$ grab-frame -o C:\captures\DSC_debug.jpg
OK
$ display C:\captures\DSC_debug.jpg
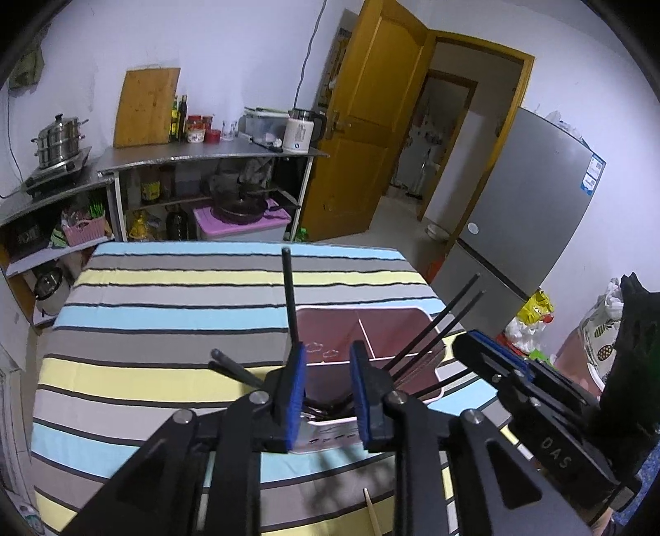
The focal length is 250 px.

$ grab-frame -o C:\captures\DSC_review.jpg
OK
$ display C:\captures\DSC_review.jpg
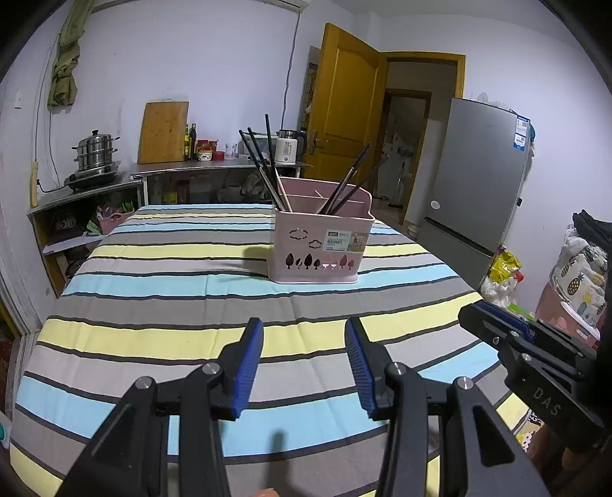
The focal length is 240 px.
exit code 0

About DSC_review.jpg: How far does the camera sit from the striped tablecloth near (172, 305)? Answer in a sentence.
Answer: The distance between the lens and the striped tablecloth near (172, 305) is 265 mm.
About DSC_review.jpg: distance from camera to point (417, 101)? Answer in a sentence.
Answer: Point (417, 101) sits 2463 mm from the camera.
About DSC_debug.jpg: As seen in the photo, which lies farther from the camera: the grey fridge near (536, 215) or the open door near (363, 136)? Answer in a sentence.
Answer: Measured from the camera, the farther of the grey fridge near (536, 215) and the open door near (363, 136) is the open door.
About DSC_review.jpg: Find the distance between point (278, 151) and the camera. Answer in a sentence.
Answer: The depth of point (278, 151) is 1423 mm.
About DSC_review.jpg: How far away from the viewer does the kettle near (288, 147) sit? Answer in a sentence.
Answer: As far as I can tell, the kettle near (288, 147) is 1395 mm from the camera.
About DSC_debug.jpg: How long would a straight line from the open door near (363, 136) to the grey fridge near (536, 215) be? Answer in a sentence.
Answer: The Euclidean distance from the open door near (363, 136) to the grey fridge near (536, 215) measures 1199 mm.
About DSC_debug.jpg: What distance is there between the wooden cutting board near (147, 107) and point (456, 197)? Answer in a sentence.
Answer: The Euclidean distance from the wooden cutting board near (147, 107) to point (456, 197) measures 3013 mm.
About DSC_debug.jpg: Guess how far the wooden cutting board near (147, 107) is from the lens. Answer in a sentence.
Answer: The estimated depth of the wooden cutting board near (147, 107) from the camera is 796 mm.
